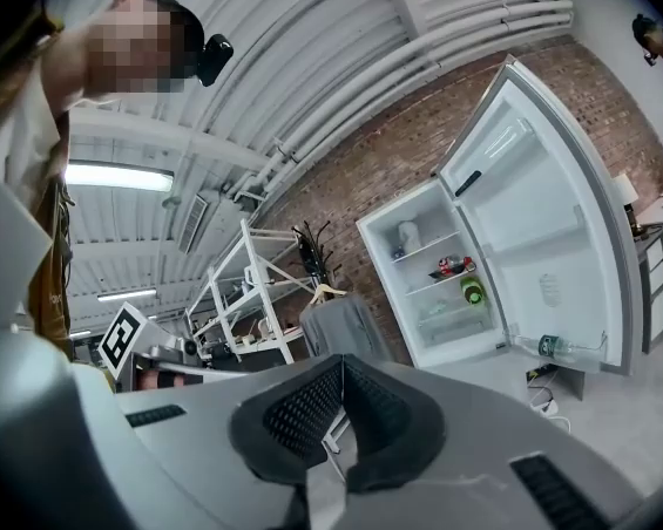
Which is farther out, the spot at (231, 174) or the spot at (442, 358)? spot at (231, 174)
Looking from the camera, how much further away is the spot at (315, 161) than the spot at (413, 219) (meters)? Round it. 0.6
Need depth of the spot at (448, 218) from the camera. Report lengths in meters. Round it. 1.0
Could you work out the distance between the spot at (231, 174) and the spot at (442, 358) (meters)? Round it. 2.3
